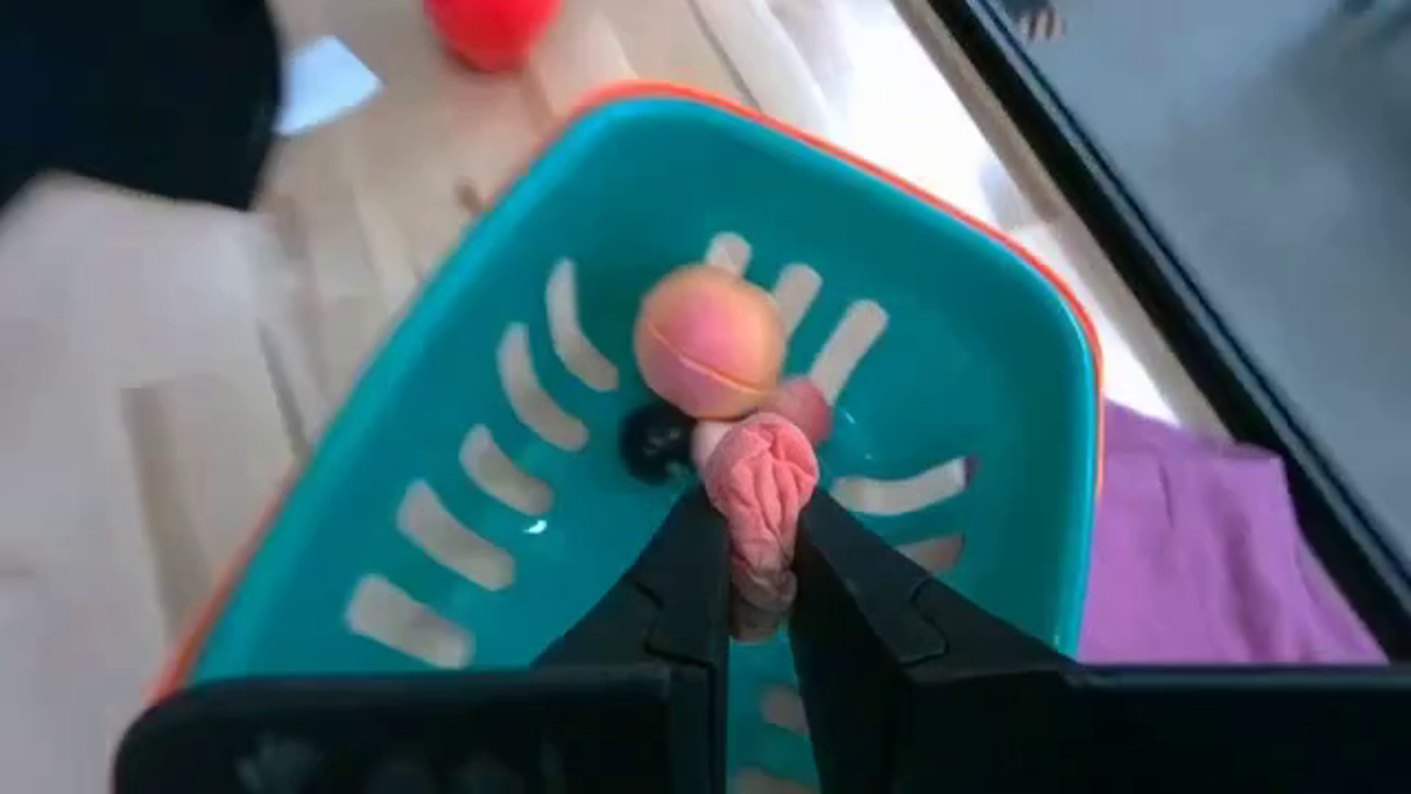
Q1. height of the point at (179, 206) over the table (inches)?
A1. Its height is 0.0 inches.

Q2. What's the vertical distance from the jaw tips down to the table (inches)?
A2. The tips are 5.6 inches up.

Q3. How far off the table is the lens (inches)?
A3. The camera is at 9.7 inches.

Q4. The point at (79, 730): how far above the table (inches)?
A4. Its height is 0.0 inches.

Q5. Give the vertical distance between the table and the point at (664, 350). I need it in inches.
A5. It's 1.6 inches up.

